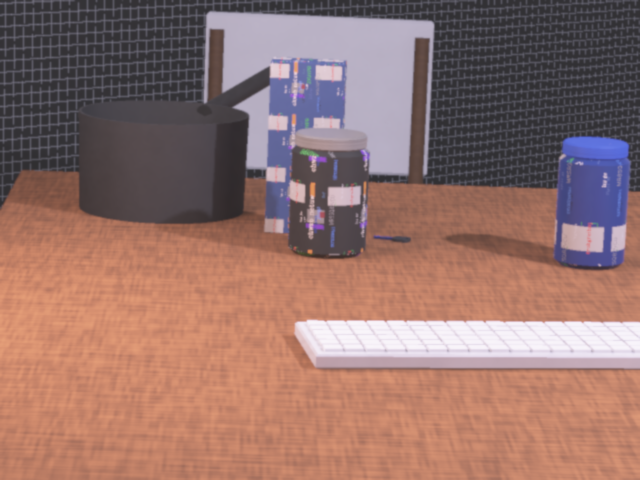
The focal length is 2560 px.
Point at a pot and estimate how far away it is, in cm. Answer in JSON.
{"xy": [166, 158], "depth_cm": 290.7}
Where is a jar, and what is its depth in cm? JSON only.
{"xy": [328, 193], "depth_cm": 274.2}
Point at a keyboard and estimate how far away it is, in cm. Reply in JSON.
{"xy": [471, 345], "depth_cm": 231.1}
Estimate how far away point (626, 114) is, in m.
7.748
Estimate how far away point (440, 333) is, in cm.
235.4
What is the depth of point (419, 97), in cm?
472.9
